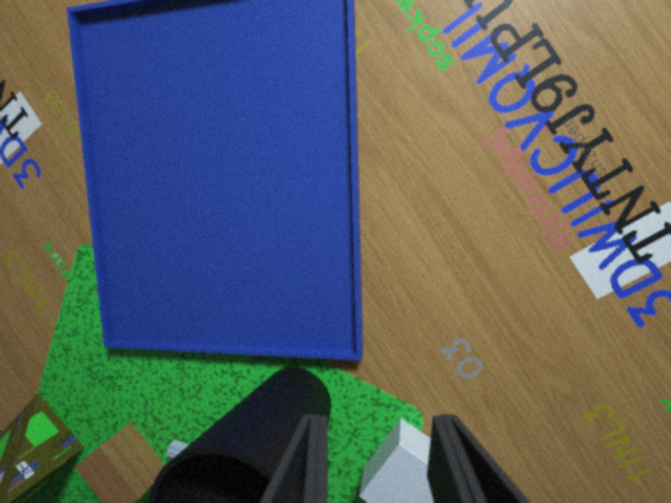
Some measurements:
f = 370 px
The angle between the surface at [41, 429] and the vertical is 0 degrees.
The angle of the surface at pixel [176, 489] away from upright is 6 degrees.
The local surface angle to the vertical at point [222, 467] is 6 degrees.
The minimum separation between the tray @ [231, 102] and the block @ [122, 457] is 69 mm.
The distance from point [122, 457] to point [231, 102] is 280 mm.
